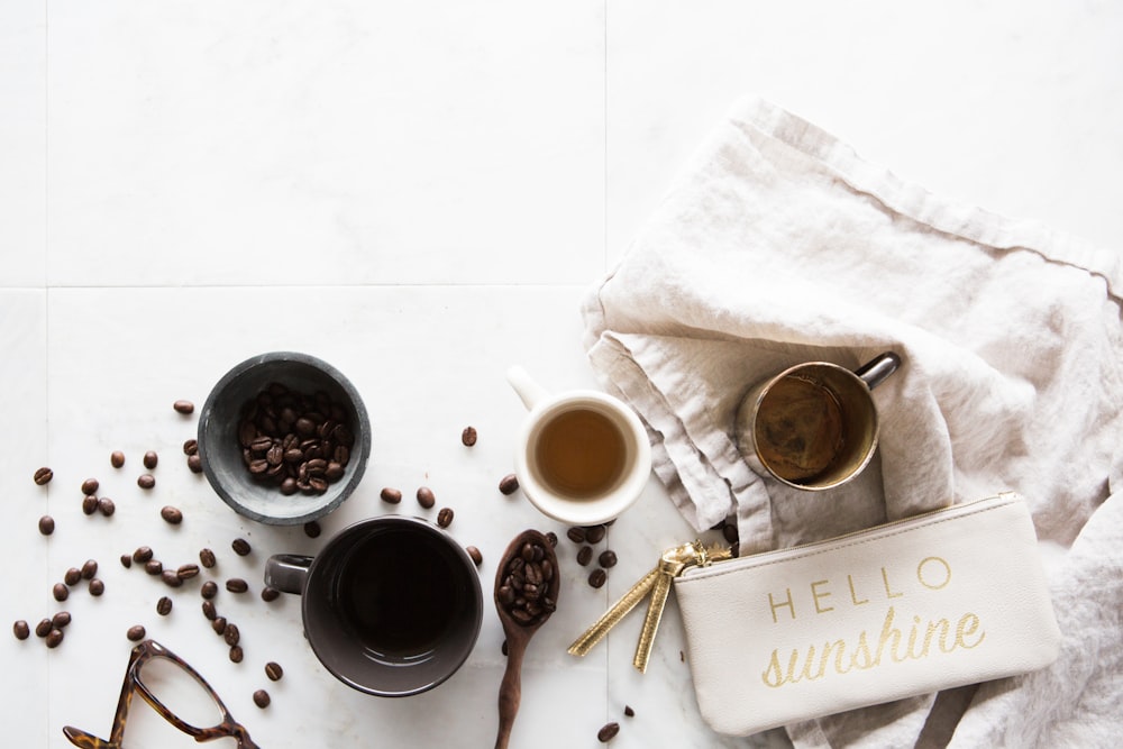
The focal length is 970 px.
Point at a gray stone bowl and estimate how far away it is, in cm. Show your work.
Pixel: (231, 450)
Endpoints: (256, 520), (294, 354)
Apparent span = sqrt((294 - 256)^2 + (520 - 354)^2) = 170 px
Actual span: about 8.7 cm
Depth = focal length * actual span / apparent span = 970 * 8.7 / 170 = 49.6 cm
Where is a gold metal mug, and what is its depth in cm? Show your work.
Pixel: (813, 422)
Endpoints: (745, 457), (900, 364)
Apparent span = sqrt((900 - 745)^2 + (457 - 364)^2) = 181 px
Actual span: about 9.2 cm
Depth = focal length * actual span / apparent span = 970 * 9.2 / 181 = 49.3 cm
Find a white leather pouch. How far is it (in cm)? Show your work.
Pixel: (869, 615)
Endpoints: (691, 656), (1044, 578)
Apparent span = sqrt((1044 - 691)^2 + (656 - 578)^2) = 362 px
Actual span: about 18.7 cm
Depth = focal length * actual span / apparent span = 970 * 18.7 / 362 = 50.1 cm
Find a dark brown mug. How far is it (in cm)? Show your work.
Pixel: (386, 603)
Endpoints: (265, 565), (478, 632)
Apparent span = sqrt((478 - 265)^2 + (632 - 565)^2) = 223 px
Actual span: about 11.6 cm
Depth = focal length * actual span / apparent span = 970 * 11.6 / 223 = 50.5 cm
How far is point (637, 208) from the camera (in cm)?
54.5
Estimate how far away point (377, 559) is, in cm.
51.1
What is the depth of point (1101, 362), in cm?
51.5
